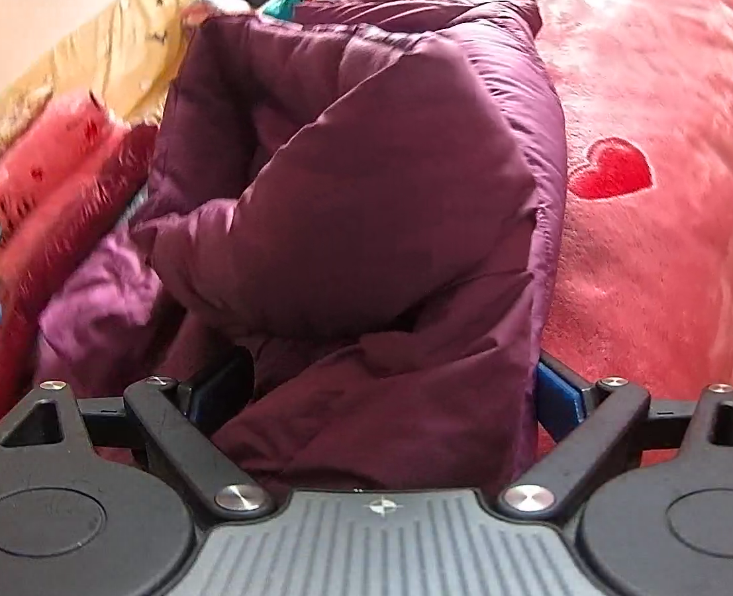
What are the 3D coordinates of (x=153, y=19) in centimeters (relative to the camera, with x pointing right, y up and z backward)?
(-87.7, 107.8, -159.7)

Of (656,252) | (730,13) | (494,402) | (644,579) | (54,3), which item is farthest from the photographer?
(54,3)

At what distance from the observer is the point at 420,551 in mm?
51

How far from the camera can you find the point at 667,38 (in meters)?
0.283

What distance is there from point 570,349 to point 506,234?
9.5 centimetres

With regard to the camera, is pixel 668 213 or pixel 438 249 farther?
pixel 668 213

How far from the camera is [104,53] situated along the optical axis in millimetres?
1523

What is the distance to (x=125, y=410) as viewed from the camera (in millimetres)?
87

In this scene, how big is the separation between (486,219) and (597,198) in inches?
5.37

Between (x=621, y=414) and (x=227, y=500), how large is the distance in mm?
68

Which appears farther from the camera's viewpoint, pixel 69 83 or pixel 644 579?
pixel 69 83

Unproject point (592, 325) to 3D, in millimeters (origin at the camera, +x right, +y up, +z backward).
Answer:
(97, -13, -197)

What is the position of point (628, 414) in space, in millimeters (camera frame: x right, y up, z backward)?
(47, -22, -79)

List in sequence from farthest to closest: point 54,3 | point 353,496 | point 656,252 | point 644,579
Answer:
point 54,3 → point 656,252 → point 353,496 → point 644,579

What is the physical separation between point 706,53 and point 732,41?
0.045 meters

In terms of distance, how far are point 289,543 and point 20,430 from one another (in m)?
0.057

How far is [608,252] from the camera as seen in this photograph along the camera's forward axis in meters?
0.208

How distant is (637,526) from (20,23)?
2.177 m

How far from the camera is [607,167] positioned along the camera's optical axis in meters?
0.232

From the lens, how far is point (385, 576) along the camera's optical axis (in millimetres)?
48

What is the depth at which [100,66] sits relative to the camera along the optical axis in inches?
59.95

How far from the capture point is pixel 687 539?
1.77 inches

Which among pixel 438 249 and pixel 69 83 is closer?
pixel 438 249
